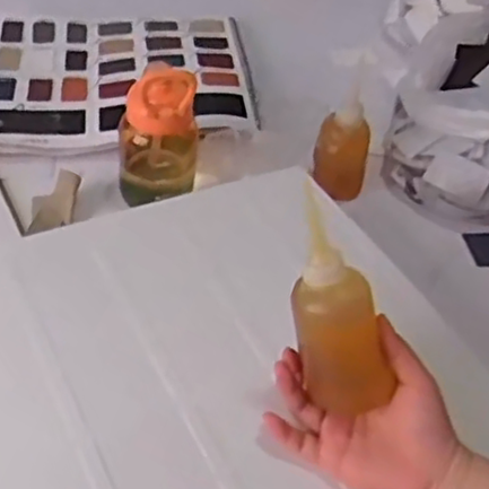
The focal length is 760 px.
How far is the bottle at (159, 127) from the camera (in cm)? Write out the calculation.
Edges: (159, 64), (159, 201)
Real size: about 14.9 cm
Size in the image = 201 - 64 = 137 px
Distance = focal length * real size / size in the image = 760 * 14.9 / 137 = 82.7 cm
